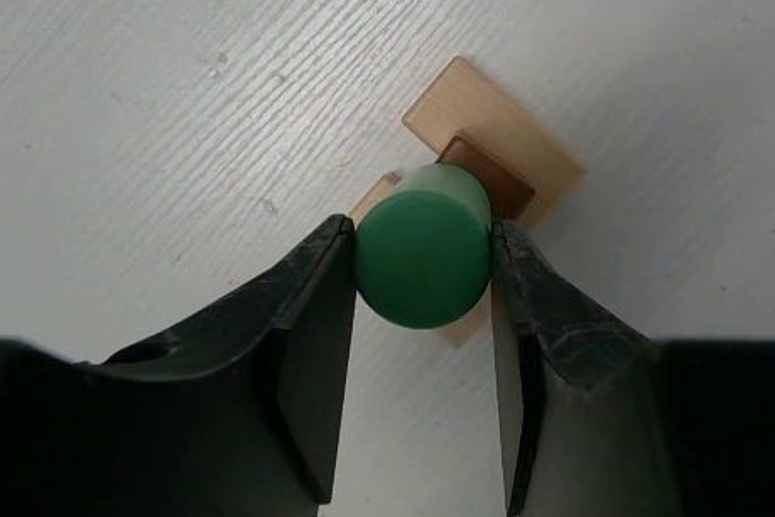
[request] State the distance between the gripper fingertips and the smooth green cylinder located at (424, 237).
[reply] approximately 1.0cm
